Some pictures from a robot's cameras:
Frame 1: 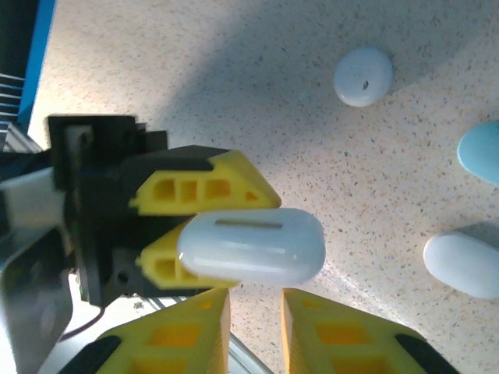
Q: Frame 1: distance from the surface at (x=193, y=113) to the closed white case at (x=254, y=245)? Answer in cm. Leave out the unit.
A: 29.2
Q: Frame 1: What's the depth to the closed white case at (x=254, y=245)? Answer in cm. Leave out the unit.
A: 11.3
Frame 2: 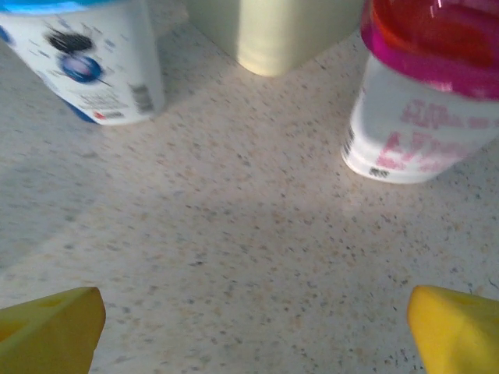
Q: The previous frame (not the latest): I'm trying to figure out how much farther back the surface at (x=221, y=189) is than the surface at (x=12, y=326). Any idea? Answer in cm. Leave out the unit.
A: 4.9
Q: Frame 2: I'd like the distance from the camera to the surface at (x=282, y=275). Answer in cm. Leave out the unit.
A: 16.5
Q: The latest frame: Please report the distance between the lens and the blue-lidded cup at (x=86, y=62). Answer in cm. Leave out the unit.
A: 15.5
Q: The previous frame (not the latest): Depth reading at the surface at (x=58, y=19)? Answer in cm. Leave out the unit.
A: 48.7
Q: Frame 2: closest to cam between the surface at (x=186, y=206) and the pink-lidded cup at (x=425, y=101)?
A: pink-lidded cup at (x=425, y=101)
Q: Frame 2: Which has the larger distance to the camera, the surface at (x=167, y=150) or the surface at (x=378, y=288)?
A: surface at (x=167, y=150)
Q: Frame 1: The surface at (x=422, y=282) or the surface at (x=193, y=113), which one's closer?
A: surface at (x=422, y=282)
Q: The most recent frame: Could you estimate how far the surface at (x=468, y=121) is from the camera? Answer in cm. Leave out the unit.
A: 12.4
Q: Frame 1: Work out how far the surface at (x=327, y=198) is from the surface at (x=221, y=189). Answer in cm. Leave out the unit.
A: 18.7
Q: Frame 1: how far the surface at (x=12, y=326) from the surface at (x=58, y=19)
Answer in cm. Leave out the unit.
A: 56.2
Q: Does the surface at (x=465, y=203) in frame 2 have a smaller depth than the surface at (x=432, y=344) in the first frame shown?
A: Yes.
